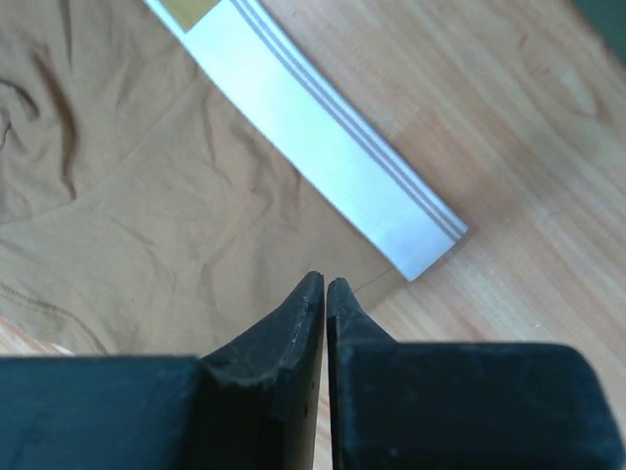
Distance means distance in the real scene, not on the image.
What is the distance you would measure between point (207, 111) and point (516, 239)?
15.4 cm

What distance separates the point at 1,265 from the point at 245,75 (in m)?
0.18

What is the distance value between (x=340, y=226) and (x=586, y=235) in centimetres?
11.3

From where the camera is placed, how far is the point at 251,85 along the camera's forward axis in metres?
0.18

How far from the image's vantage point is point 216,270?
0.22 meters

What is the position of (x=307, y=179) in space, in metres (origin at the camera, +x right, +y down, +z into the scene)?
(-0.002, -0.026, 0.196)

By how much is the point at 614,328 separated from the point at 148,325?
245mm

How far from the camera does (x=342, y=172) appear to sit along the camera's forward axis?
18.9cm

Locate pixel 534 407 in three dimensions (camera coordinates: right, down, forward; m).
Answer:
(0.016, 0.013, 0.030)

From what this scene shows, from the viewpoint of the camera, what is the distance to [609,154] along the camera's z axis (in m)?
0.17

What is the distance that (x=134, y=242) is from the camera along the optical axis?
224 mm

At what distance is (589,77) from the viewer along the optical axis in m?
0.16

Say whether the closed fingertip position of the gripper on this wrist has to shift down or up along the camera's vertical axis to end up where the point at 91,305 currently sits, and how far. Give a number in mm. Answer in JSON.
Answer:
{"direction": "down", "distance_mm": 23}

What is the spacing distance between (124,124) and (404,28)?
13.4 centimetres

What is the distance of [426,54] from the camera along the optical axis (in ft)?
0.56

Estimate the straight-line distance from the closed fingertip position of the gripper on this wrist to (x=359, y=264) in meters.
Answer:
0.06

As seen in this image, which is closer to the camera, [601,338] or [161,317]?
[601,338]

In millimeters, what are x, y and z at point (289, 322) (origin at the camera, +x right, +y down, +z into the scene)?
(-5, 21, 100)

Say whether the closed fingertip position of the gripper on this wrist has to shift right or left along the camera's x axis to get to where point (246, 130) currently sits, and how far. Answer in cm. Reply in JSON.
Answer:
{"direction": "left", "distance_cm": 3.4}

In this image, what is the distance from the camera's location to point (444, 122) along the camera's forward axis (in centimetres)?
17.8

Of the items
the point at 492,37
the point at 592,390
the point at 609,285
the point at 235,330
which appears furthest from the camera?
the point at 235,330

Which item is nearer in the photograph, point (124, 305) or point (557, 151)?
point (557, 151)

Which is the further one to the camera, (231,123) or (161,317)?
(161,317)

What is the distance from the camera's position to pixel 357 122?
0.600 feet

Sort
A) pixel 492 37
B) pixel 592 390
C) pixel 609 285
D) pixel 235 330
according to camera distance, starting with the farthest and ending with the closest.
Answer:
pixel 235 330 > pixel 609 285 > pixel 492 37 > pixel 592 390

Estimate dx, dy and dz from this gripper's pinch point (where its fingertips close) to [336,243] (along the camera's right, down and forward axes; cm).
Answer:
(0.7, -1.3, 5.6)
